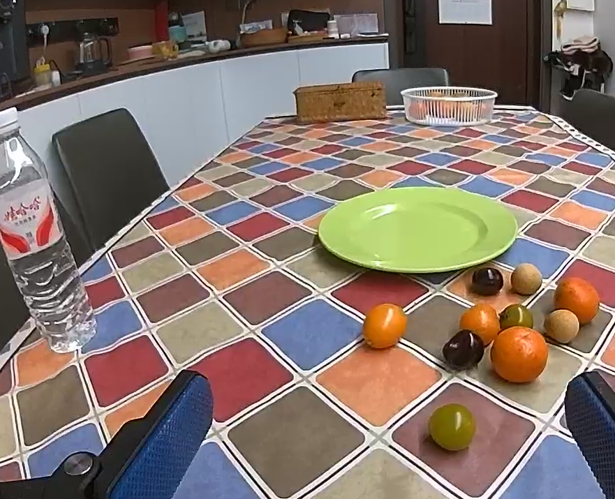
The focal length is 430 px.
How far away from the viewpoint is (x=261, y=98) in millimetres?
2201

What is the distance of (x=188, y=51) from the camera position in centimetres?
222.0

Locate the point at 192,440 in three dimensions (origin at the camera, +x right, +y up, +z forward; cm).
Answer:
(-3.1, -4.8, 10.1)

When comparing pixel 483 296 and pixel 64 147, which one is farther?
pixel 64 147

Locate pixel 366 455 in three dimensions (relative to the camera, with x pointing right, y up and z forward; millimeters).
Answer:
(31, -122, 233)

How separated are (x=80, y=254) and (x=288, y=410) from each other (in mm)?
831

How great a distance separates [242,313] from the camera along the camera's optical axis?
1.271ft

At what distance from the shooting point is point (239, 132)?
2294 mm

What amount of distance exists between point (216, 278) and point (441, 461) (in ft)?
1.00

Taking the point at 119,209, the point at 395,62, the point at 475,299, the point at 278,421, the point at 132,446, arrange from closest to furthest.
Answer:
the point at 132,446 < the point at 278,421 < the point at 475,299 < the point at 119,209 < the point at 395,62

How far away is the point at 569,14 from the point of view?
6.229ft

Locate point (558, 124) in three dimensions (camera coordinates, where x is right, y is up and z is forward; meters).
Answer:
(0.638, 0.332, 0.941)

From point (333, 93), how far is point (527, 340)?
1021 mm

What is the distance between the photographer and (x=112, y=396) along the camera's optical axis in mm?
304

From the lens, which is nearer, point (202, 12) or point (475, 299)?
point (475, 299)

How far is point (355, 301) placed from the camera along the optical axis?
1.248 ft

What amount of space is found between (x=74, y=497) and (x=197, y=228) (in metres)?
0.54

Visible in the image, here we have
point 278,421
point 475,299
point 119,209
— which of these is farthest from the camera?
point 119,209

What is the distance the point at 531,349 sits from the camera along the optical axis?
247 millimetres

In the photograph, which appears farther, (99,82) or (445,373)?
(99,82)

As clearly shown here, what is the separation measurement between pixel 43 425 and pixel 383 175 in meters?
0.59

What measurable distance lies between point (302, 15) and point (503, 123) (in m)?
1.62

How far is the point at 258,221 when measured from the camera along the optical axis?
0.58 metres
